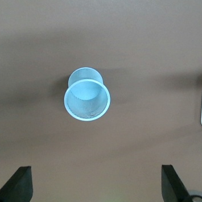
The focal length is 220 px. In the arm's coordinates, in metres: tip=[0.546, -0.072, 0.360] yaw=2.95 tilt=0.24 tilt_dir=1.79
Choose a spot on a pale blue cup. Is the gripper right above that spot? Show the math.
Pale blue cup: at (87, 100)
Spot straight below the gripper: (89, 63)
Error right in the picture ~ -0.006 m
Error up in the picture ~ -0.088 m
Picture right, in the arm's axes = (cos(yaw), sin(yaw)) = (cos(2.95), sin(2.95)) = (-0.982, 0.190)
Picture up, in the arm's axes = (-sin(yaw), cos(yaw)) = (-0.190, -0.982)
Move = error right * picture right + error up * picture up = -0.006 * (-0.982, 0.190) + (-0.088) * (-0.190, -0.982) = (0.023, 0.085) m
Target = tip + move = (0.546, -0.072) + (0.023, 0.085) = (0.569, 0.013) m
Length of the move = sqrt(0.023**2 + 0.085**2) = 0.088 m
Lined up (within 0.02 m)? 0.088 >= 0.02, so no
